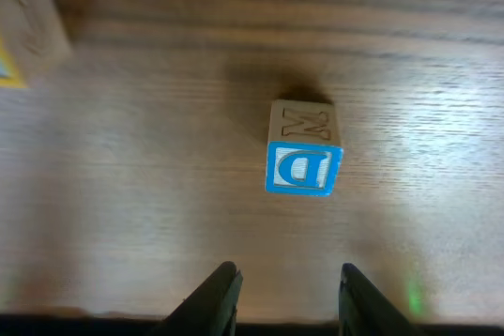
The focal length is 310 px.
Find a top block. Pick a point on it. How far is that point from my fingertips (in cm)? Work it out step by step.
Where the fingertips would meet: at (285, 277), depth ~ 9.5 cm
Top block: at (304, 142), depth ~ 11.8 cm
Forward = object depth - fingertip depth = 11.8 - 9.5 = 2.3 cm
Right of the fingertips ~ 0.7 cm
Down from the fingertips ~ -4.4 cm
Total distance = sqrt(forward**2 + right**2 + down**2) = sqrt(2.3**2 + 0.7**2 + (-4.4)**2) = 5.0 cm
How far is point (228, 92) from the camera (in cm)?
13.7
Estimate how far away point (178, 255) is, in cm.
23.9
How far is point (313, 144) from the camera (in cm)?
11.8
